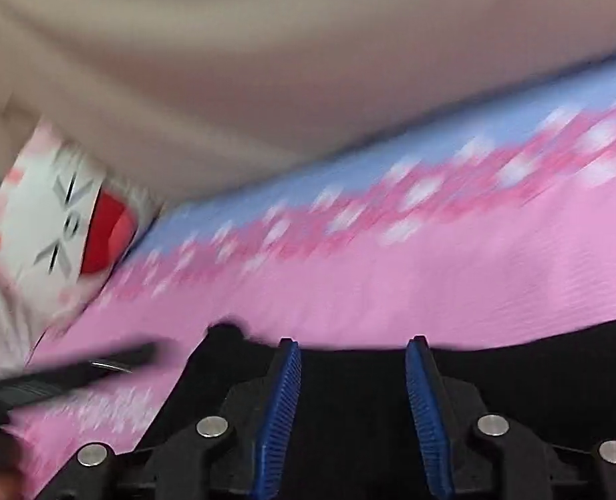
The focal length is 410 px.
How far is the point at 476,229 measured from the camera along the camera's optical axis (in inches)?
13.54

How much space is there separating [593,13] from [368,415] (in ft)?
1.406

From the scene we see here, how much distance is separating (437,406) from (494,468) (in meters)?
0.022

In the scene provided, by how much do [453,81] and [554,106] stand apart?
0.120 m

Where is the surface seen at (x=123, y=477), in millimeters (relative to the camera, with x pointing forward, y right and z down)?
(70, -40, 47)

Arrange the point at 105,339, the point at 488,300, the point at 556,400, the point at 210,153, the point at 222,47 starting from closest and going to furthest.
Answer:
the point at 556,400
the point at 488,300
the point at 222,47
the point at 105,339
the point at 210,153

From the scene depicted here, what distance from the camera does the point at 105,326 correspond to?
1.773ft

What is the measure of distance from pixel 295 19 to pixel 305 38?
0.91 inches

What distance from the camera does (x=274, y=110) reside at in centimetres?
49.4

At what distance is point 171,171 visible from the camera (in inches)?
26.98

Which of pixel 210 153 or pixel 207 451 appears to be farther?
pixel 210 153

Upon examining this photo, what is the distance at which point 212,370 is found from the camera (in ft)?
1.133

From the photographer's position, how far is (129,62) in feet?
1.558

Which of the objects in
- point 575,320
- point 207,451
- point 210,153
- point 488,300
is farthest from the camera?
point 210,153

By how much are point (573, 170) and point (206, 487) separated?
37.6cm

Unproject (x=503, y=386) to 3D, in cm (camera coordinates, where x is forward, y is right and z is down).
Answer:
(21.0, 11.2, 8.1)

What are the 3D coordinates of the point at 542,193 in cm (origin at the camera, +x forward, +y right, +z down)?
(32.0, 20.7, -5.0)

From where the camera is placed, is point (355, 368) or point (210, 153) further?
point (210, 153)

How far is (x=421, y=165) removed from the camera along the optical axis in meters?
0.451

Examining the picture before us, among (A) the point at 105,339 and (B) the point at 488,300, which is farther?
(A) the point at 105,339

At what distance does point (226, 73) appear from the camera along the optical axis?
448 mm

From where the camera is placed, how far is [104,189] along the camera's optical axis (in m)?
0.766

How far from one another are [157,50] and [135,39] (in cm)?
3.6
